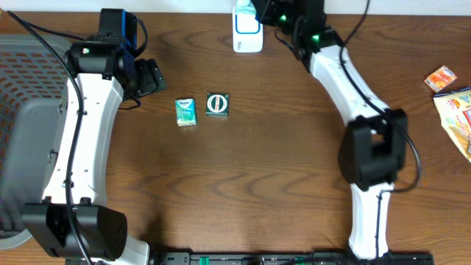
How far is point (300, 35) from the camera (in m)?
0.683
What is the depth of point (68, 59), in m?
0.488
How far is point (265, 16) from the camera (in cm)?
74.9
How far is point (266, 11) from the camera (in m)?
0.741
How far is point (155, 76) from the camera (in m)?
0.685
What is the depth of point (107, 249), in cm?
43.8
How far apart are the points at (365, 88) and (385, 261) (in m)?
0.359
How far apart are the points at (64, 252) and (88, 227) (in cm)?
8.8
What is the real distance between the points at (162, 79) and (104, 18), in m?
0.177
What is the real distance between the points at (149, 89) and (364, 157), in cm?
41.6
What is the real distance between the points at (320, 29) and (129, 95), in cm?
40.3
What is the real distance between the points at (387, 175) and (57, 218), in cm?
50.8
